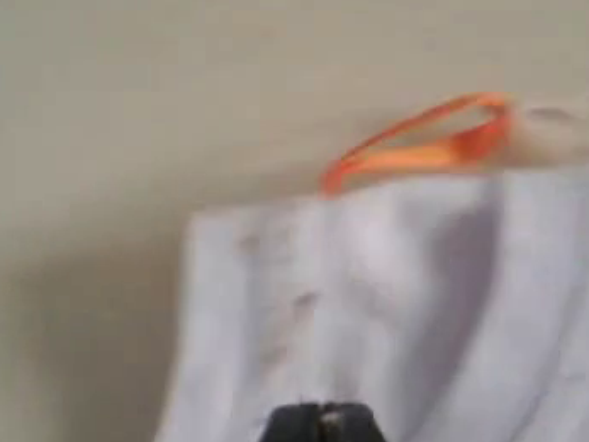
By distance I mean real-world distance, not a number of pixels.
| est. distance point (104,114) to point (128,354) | 2.6 inches |
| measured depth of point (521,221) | 8.1 inches |
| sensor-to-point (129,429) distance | 7.8 inches |
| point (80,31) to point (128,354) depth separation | 1.3 inches |
